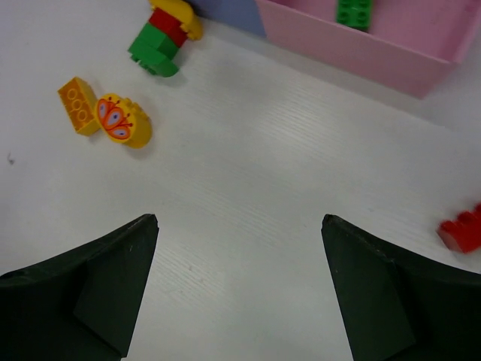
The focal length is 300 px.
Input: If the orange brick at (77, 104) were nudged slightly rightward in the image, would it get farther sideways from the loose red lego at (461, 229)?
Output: No.
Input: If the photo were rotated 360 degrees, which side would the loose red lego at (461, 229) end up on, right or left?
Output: Right.
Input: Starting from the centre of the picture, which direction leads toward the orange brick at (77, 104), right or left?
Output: Left.
